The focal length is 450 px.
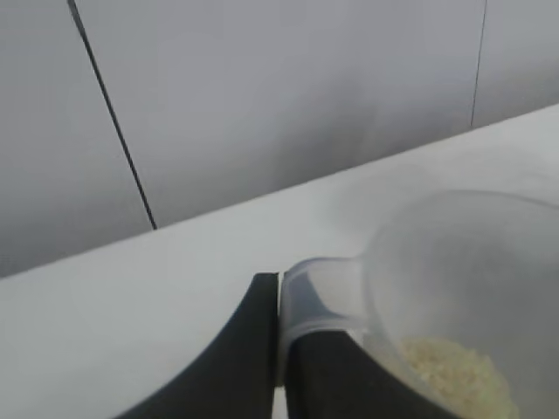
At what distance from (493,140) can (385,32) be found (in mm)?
157

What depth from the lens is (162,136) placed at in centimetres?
44.0

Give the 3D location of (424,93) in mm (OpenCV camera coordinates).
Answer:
(158, -121, 522)

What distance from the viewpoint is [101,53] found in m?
0.383

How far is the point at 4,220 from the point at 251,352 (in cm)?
43.8

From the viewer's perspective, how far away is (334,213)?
401 mm

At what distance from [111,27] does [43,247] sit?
23.2 cm

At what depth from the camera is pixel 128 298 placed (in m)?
0.346

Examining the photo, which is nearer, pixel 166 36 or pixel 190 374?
pixel 190 374

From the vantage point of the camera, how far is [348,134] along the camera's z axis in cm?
51.6

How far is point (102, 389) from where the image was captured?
285 millimetres

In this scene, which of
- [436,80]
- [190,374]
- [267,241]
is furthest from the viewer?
[436,80]

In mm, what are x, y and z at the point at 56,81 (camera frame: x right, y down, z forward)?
(-194, -99, 384)

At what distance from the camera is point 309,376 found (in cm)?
7.3

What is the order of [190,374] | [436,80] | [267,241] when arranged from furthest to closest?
[436,80], [267,241], [190,374]

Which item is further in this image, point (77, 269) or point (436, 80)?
point (436, 80)

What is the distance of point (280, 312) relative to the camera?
101 mm

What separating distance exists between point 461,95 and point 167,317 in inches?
16.56

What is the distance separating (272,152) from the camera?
49.4 centimetres

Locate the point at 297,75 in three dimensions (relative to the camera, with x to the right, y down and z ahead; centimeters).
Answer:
(1.1, -12.4, 45.5)

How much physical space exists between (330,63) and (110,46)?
20.8cm

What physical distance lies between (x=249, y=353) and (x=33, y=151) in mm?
402

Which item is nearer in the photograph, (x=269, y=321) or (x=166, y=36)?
(x=269, y=321)
